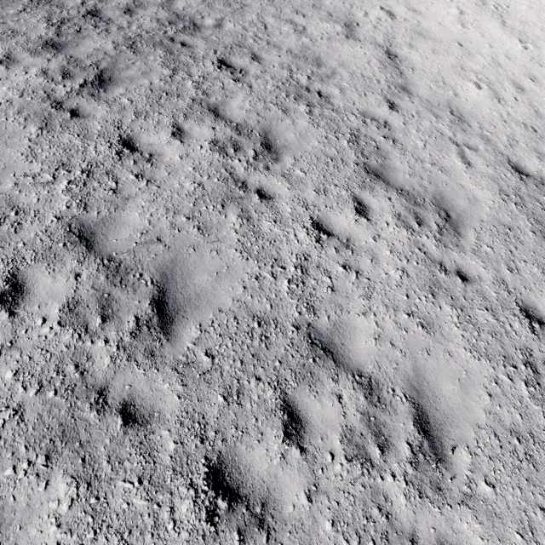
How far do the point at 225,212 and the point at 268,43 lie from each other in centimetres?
701

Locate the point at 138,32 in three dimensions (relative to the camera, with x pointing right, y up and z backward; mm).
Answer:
(-3713, 6635, -7543)

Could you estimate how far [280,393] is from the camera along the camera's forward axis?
3.72 m

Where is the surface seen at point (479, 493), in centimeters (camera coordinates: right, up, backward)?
(270, -289, -357)

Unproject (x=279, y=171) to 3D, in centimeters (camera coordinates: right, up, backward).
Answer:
(15, 211, -570)

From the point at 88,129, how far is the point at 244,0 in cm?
895

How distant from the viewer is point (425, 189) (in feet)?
20.1

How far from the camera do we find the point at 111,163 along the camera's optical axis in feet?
16.5

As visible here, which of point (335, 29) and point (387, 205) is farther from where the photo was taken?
point (335, 29)

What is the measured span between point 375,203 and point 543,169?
5.17 m

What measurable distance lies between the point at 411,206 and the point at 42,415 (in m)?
6.89

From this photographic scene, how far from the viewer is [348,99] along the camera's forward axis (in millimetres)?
7449

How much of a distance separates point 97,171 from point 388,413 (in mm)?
6194

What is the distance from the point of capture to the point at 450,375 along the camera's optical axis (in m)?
4.23

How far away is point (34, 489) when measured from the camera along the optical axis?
2.81 m

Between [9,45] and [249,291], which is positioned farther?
[9,45]

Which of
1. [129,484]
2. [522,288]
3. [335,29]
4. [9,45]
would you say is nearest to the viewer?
[129,484]

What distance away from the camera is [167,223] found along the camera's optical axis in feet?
15.2

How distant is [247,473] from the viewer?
3.24 metres

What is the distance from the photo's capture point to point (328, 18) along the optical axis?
396 inches

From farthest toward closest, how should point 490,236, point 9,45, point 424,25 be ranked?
point 424,25 > point 9,45 > point 490,236

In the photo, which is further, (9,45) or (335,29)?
(335,29)

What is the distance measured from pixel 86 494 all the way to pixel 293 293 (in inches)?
136
